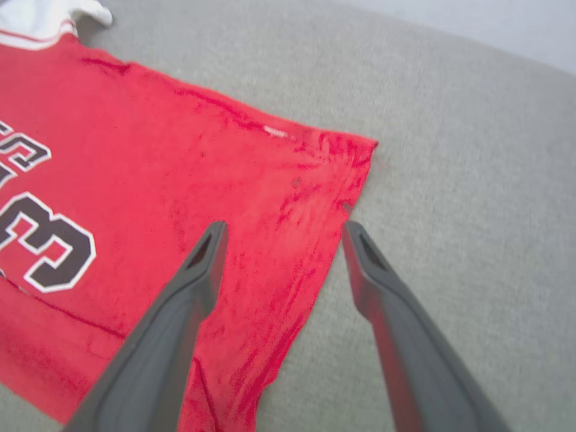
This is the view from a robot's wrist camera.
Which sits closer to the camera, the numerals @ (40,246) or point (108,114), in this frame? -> the numerals @ (40,246)
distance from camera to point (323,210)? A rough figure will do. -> approximately 0.20 metres
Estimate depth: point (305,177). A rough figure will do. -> approximately 0.21 metres
